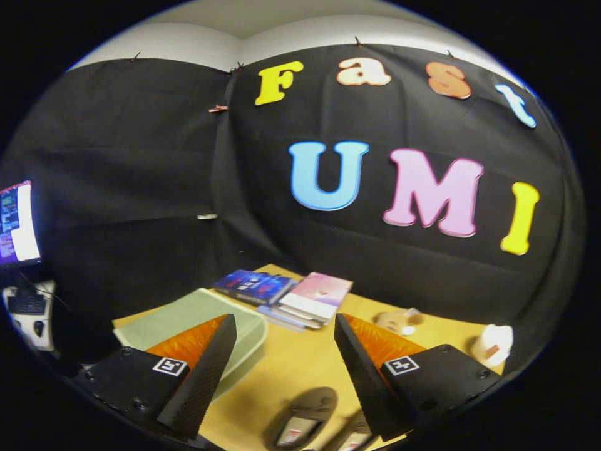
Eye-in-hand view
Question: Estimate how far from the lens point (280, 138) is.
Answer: 911 mm

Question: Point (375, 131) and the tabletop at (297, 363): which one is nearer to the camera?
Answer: The tabletop at (297, 363)

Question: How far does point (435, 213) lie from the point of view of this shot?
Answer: 619 mm

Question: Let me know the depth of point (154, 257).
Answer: 863 mm

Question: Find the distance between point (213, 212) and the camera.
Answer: 1169 mm

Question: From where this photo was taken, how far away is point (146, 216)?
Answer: 826 mm

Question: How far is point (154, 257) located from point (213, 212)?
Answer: 471 mm

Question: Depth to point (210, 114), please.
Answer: 1024 mm

